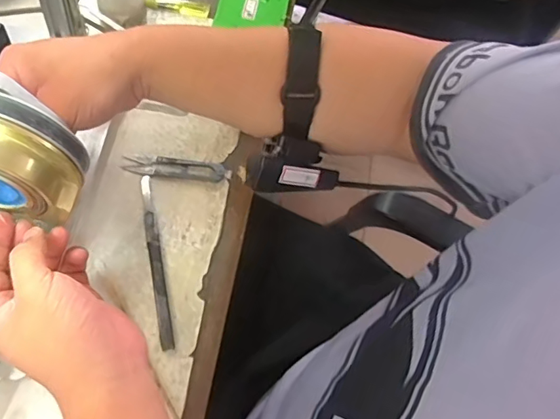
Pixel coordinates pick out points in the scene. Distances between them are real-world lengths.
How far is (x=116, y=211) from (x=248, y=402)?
225 mm

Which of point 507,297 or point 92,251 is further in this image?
point 92,251

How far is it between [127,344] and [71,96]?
0.167 meters

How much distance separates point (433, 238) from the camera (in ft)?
1.846

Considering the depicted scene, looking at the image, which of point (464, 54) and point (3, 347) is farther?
point (464, 54)

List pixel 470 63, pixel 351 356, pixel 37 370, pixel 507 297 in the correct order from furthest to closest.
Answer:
pixel 351 356, pixel 470 63, pixel 507 297, pixel 37 370

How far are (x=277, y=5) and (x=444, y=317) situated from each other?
1.299 feet

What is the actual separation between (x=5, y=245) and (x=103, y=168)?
6.57 inches

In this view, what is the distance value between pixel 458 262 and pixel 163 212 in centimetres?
24.9

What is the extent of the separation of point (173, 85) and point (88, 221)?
0.177 m

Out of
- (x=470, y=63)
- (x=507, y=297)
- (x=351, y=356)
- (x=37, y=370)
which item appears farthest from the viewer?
(x=351, y=356)

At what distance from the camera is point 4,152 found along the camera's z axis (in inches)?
10.52

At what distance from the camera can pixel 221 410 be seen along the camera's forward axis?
49.4 centimetres

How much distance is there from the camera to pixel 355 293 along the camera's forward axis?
53.4 centimetres

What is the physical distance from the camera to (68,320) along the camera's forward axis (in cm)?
27.5

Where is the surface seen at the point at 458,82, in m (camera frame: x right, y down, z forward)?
(0.112, -0.085, 0.355)

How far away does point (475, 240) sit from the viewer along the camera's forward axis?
38.6 cm

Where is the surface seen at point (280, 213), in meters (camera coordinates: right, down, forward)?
(-0.005, 0.002, 0.571)

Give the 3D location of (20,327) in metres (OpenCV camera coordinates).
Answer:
(-0.155, 0.071, 0.276)

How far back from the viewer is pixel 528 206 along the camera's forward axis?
336 millimetres

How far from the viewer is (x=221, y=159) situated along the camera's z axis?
508 millimetres

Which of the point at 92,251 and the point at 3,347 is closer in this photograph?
the point at 3,347

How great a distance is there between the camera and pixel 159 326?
1.396 ft
